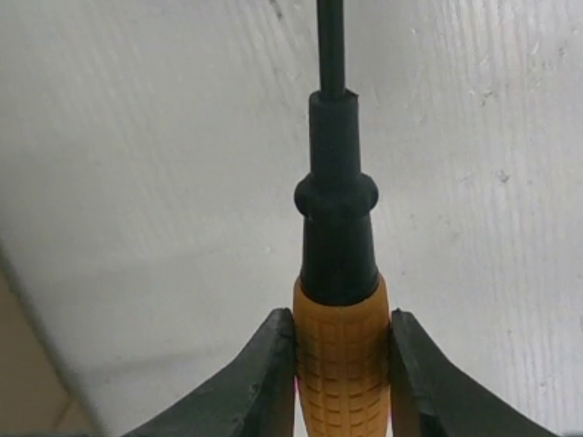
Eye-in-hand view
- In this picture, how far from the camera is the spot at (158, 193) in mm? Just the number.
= 268
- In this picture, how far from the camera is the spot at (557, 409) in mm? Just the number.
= 297
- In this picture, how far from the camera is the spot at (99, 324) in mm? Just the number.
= 301
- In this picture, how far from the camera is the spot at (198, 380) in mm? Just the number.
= 312
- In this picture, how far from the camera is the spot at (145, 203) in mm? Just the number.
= 270
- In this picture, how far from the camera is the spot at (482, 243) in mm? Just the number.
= 261
